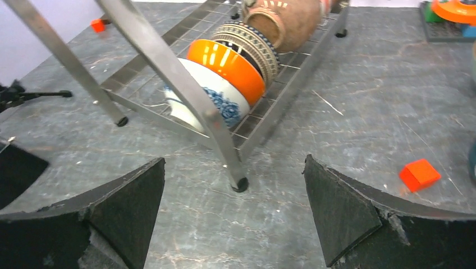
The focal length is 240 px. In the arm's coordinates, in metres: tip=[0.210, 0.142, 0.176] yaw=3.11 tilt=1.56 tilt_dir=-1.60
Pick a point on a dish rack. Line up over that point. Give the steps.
Dish rack: at (139, 31)
Where the gripper would land: (261, 239)
Offset right in the image ≈ -0.057 m
Offset up in the image ≈ 0.080 m
Image right, in the arm's axes = (cos(yaw), sin(yaw)) = (cos(3.11), sin(3.11)) = (-1.000, 0.032)
Image up, in the arm's axes = (-sin(yaw), cos(yaw)) = (-0.032, -1.000)
Move = offset right × image right + offset up × image up = -0.057 × (-1.000, 0.032) + 0.080 × (-0.032, -1.000) = (0.054, -0.082) m
Target = tip + move = (0.210, 0.142) + (0.054, -0.082) = (0.264, 0.060) m
Distance to move = √(0.054² + (-0.082)²) = 0.098 m
Already lined up (within 0.02 m)? 0.098 ≥ 0.02, so no
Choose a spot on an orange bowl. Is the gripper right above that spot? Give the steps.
Orange bowl: at (209, 53)
Where the gripper would land: (261, 239)
Offset right in the image ≈ -0.035 m
Offset up in the image ≈ 0.169 m
Image right, in the arm's axes = (cos(yaw), sin(yaw)) = (cos(3.11), sin(3.11)) = (-1.000, 0.032)
Image up, in the arm's axes = (-sin(yaw), cos(yaw)) = (-0.032, -1.000)
Move = offset right × image right + offset up × image up = -0.035 × (-1.000, 0.032) + 0.169 × (-0.032, -1.000) = (0.030, -0.170) m
Target = tip + move = (0.210, 0.142) + (0.030, -0.170) = (0.240, -0.028) m
Distance to move = √(0.030² + (-0.170)²) = 0.173 m
Lined up (within 0.02 m)? 0.173 ≥ 0.02, so no
